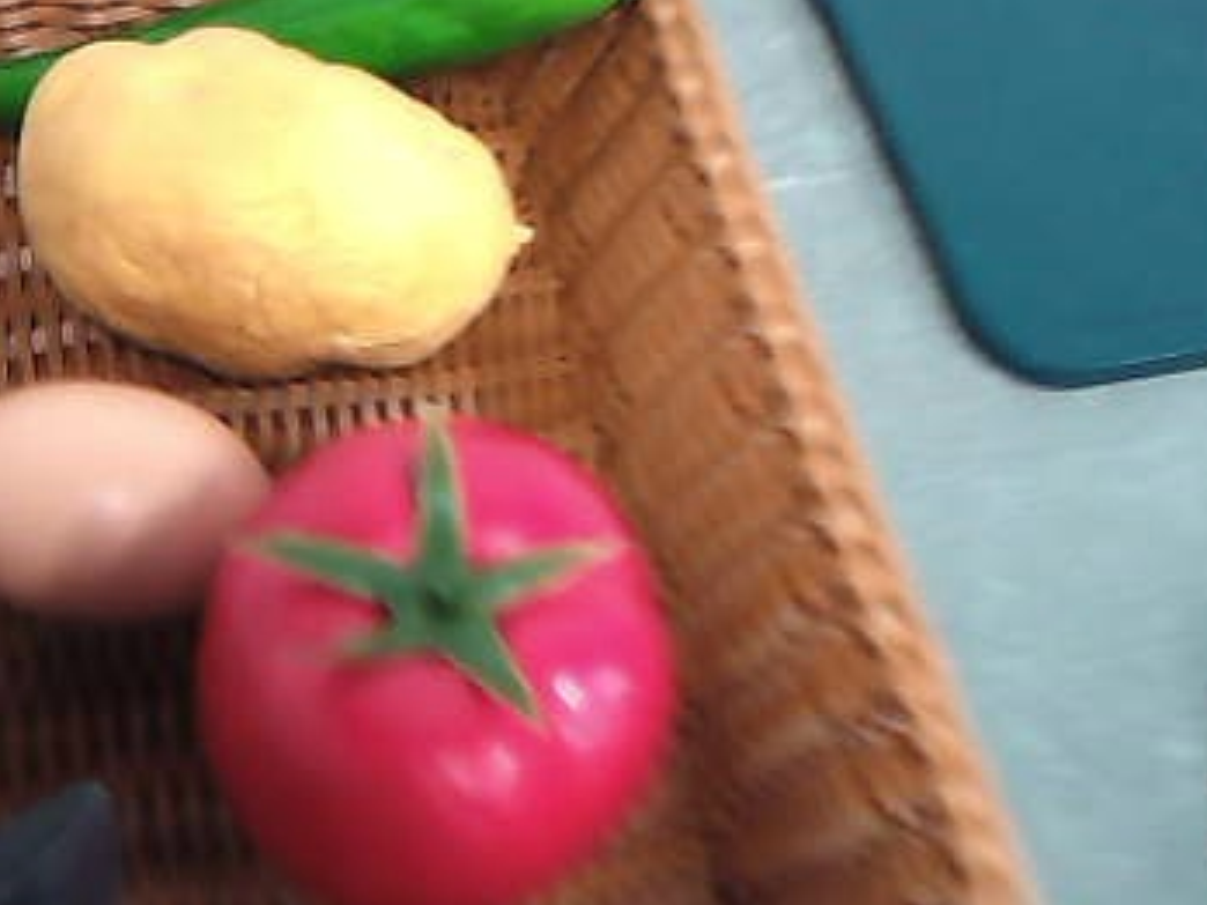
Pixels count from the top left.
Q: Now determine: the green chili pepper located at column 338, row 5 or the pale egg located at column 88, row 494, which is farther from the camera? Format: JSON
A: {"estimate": "green chili pepper"}
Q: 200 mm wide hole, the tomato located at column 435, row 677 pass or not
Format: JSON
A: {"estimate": true}
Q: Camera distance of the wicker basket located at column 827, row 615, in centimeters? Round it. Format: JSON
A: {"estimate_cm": 28}
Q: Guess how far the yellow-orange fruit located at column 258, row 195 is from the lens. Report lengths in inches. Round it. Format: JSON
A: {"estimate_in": 11}
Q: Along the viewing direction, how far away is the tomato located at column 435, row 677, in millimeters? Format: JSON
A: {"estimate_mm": 235}
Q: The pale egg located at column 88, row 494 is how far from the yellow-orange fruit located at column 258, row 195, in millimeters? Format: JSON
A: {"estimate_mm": 61}
